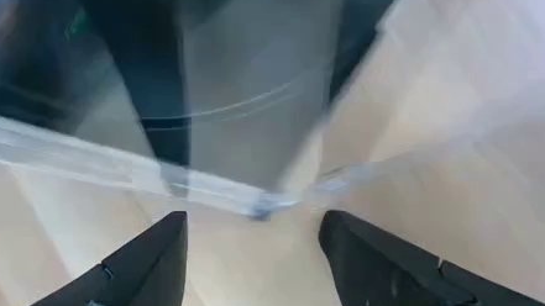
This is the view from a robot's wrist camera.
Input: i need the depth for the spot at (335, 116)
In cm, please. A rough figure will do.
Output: 10 centimeters.
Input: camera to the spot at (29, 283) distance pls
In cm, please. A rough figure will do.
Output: 14 centimeters.
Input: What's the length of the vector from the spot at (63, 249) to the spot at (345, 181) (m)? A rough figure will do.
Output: 0.10 meters.
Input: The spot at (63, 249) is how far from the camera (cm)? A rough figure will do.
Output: 13 centimeters.
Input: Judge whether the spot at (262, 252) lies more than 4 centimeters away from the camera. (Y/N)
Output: Y.
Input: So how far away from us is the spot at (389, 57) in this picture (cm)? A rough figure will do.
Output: 10 centimeters.
